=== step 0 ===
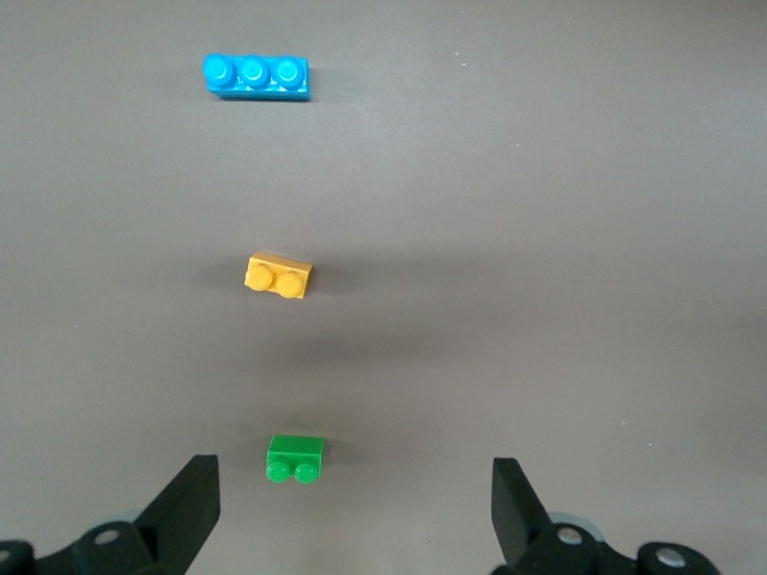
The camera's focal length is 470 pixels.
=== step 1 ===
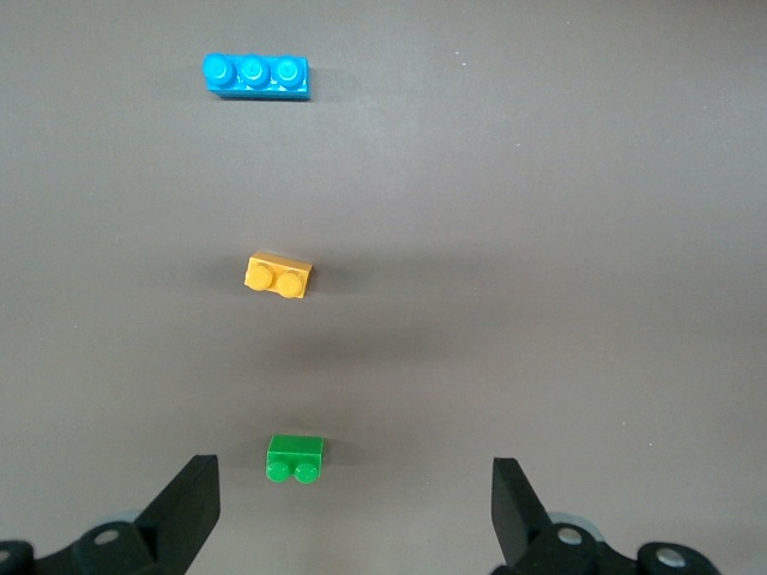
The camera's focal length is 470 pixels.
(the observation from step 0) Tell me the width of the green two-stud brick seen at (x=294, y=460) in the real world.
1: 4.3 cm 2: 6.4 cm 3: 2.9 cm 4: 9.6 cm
2
